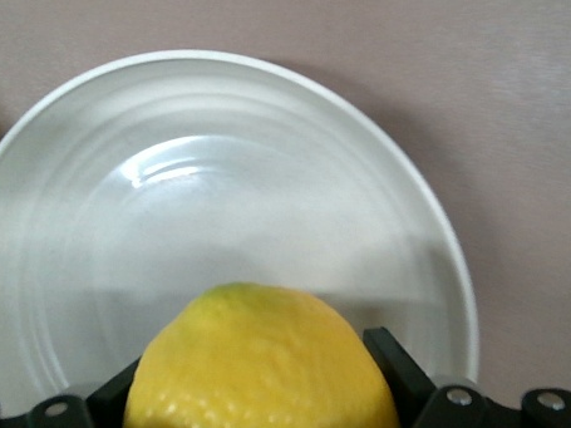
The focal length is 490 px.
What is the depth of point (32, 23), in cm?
20.4
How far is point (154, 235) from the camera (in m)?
0.192
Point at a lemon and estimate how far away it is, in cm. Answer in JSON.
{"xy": [257, 374], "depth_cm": 10.1}
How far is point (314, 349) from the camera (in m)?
0.110
